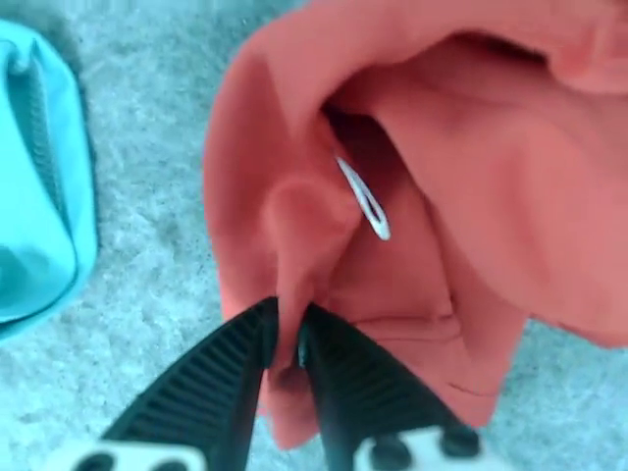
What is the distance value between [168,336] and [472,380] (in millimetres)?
103

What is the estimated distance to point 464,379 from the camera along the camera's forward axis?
14.2 centimetres

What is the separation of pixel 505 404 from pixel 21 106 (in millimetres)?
182

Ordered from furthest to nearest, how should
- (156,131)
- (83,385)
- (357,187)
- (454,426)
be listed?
(83,385) > (156,131) > (357,187) > (454,426)

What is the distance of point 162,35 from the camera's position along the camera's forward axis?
0.128m

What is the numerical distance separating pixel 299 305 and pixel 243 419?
0.122 ft

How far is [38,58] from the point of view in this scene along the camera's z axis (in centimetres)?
12.2

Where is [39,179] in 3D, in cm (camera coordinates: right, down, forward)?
(-7.7, -1.6, 12.5)

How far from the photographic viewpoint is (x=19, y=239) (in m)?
0.133

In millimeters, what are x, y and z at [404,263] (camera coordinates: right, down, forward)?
(27, 8, 131)

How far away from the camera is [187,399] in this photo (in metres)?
0.089

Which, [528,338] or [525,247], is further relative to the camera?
[528,338]

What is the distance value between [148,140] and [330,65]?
0.255 ft

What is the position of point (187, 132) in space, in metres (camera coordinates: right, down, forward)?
(-0.038, -0.032, 0.135)

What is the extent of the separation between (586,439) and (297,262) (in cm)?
13.2

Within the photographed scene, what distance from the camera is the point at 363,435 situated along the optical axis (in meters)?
0.082

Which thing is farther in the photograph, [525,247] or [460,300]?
[460,300]

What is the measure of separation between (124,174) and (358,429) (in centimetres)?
10.4

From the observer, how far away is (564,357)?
0.154 meters

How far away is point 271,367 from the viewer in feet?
0.410

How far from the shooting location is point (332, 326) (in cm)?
11.6

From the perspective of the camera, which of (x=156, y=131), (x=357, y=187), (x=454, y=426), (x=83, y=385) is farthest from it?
(x=83, y=385)
